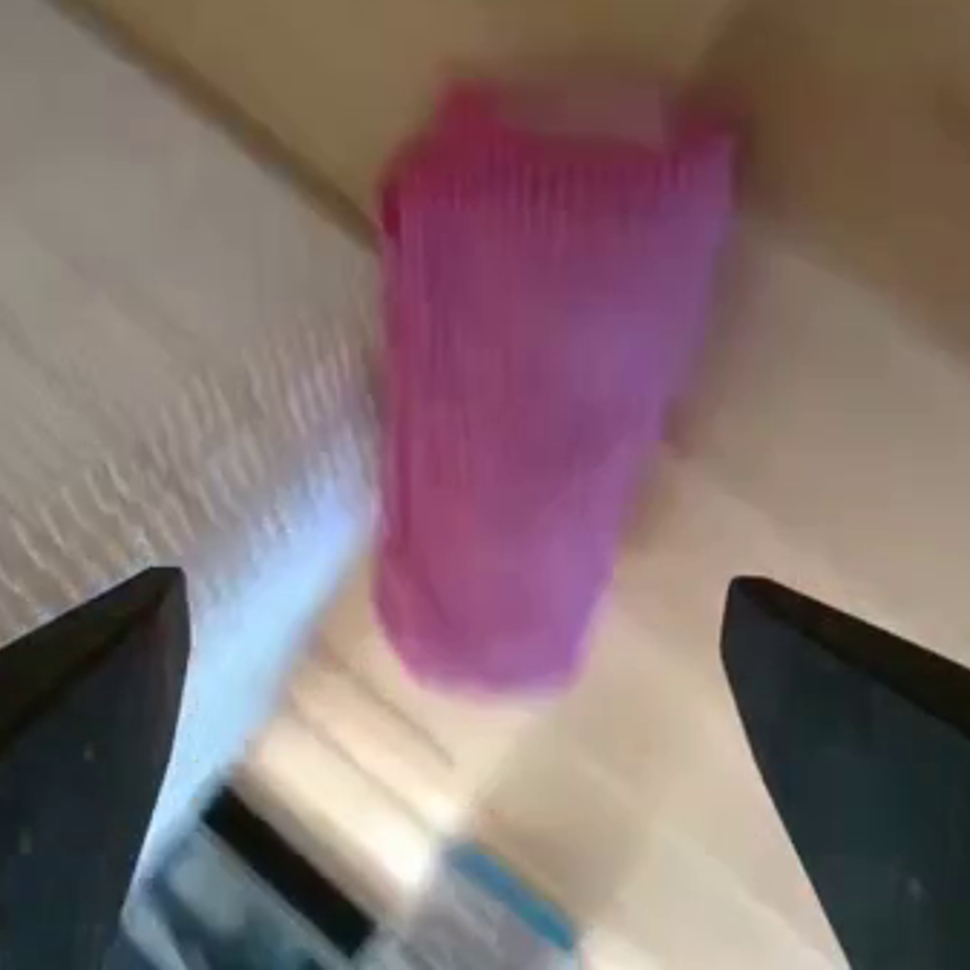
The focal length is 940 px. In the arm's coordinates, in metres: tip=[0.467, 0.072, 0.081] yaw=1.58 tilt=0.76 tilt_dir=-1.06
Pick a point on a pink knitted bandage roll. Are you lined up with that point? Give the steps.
Pink knitted bandage roll: pixel (551, 381)
Going straight down, the gripper lands at: (737, 360)
Offset right in the picture ~ -0.014 m
Offset up in the picture ~ 0.007 m (as if seen from straight overhead; perspective puts the point's pixel below the landing spot)
Picture right, in the arm's axes = (cos(yaw), sin(yaw)) = (cos(1.58), sin(1.58)) = (-0.009, 1.000)
Picture up, in the arm's axes = (-sin(yaw), cos(yaw)) = (-1.000, -0.009)
Move = offset right * picture right + offset up * picture up = -0.014 * (-0.009, 1.000) + 0.007 * (-1.000, -0.009) = (-0.007, -0.014) m
Goal = tip + move = (0.467, 0.072) + (-0.007, -0.014) = (0.460, 0.058) m
Distance to move = sqrt((-0.007)**2 + (-0.014)**2) = 0.016 m
Lined up (within 0.02 m)? 0.016 < 0.02, so yes
